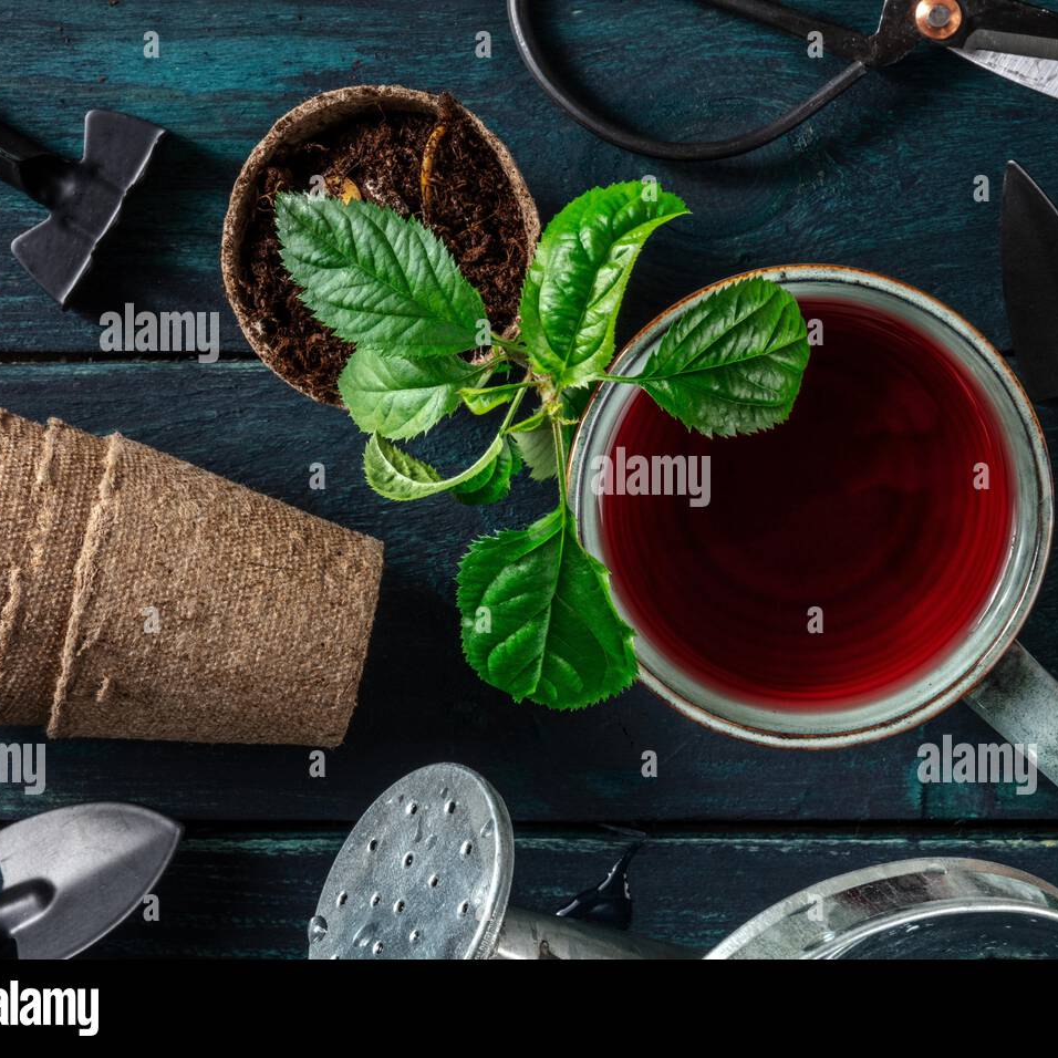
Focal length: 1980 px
please estimate depth for the brown peat pot at 379,175
I need it in m.

around 0.408 metres

I need the width of the brown peat pot at 379,175. I need it in m.

around 0.062 metres

Find the distance between the ceramic mug and the camera. I need it in m.

around 0.361 metres

What is the distance between the camera and the cup of red tea in m?

around 0.371 metres

